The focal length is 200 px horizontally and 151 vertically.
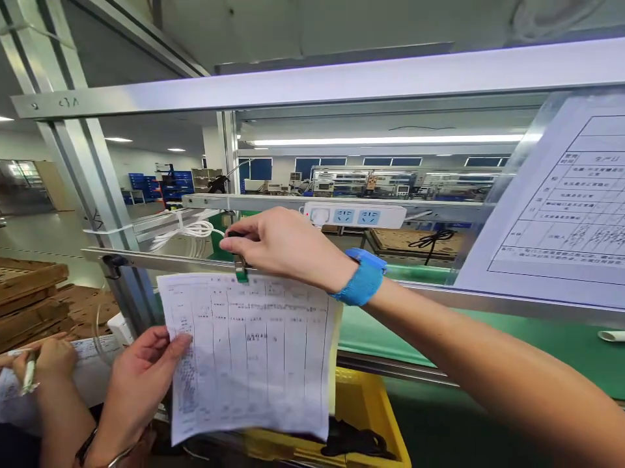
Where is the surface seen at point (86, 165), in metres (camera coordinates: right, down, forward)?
(-0.263, -0.107, 0.194)

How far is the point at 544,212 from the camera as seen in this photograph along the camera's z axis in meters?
0.199

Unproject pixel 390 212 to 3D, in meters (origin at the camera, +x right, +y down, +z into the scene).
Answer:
(0.126, -0.047, 0.376)

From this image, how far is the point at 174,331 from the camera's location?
23.1 cm

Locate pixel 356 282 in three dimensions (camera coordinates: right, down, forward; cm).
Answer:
(2.8, 4.4, 14.5)

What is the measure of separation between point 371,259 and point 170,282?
0.741 feet

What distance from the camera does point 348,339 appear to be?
339 millimetres

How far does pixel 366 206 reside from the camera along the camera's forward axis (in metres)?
0.383

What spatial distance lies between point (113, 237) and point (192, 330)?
0.670 feet

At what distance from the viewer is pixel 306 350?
0.265 m

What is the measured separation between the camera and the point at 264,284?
233 millimetres

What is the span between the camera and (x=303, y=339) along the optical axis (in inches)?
10.22

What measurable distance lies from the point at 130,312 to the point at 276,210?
37.7 cm

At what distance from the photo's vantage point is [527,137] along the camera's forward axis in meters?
0.172

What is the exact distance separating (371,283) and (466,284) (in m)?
0.133

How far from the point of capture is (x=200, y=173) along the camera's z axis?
13.520 ft
